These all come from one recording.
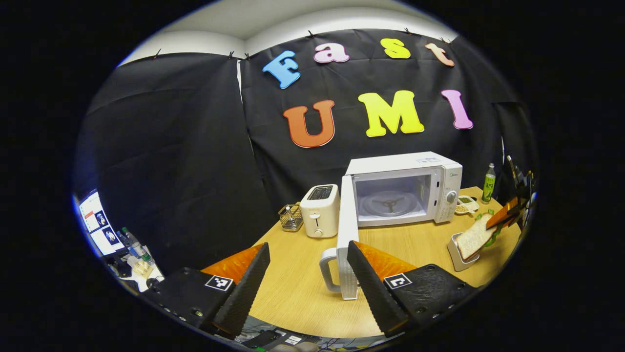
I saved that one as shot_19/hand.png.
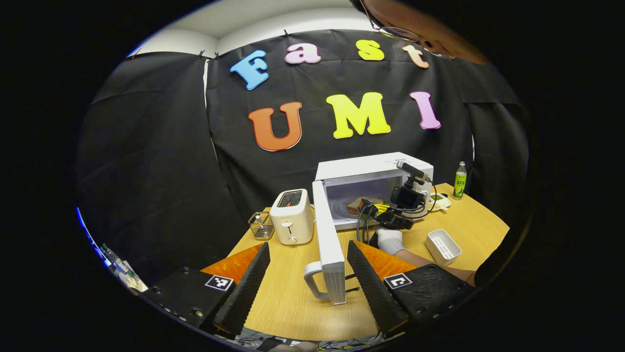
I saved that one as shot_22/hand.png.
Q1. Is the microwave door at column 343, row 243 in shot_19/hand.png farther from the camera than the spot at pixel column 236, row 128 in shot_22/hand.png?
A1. no

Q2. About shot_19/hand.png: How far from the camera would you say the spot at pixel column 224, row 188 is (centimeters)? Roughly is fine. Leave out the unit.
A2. 74

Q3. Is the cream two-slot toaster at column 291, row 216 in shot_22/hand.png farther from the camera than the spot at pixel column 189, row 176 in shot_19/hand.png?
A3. no

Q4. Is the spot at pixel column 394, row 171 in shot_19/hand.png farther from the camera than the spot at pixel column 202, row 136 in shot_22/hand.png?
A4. no

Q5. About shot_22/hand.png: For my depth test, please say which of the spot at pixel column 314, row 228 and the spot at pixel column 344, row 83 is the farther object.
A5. spot at pixel column 344, row 83

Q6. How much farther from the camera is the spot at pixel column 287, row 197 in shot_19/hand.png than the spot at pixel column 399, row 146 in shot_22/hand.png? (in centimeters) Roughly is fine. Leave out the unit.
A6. 19

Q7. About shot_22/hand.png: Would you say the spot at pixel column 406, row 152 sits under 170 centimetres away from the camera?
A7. yes

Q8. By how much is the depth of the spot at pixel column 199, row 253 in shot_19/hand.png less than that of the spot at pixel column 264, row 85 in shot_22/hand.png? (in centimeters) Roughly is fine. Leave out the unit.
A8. 15

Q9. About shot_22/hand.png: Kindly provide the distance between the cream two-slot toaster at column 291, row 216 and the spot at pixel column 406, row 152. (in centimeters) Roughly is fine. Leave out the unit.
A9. 77

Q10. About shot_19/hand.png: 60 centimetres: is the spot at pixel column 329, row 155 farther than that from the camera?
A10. yes

